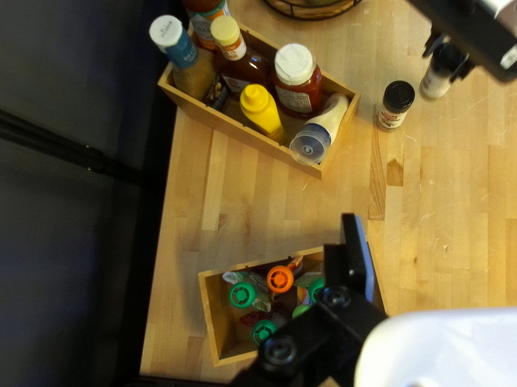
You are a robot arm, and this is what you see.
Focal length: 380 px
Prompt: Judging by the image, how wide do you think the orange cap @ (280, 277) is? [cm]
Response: About 3.3 cm, judging by the image.

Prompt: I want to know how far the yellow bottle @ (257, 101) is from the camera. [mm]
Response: About 516 mm.

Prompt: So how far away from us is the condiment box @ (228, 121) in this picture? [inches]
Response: I'd estimate 22.5 in.

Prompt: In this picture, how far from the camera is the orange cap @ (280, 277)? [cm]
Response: The camera is 45.8 cm from the orange cap @ (280, 277).

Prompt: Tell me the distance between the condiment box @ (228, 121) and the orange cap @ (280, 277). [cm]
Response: Roughly 25.7 cm in a straight line.

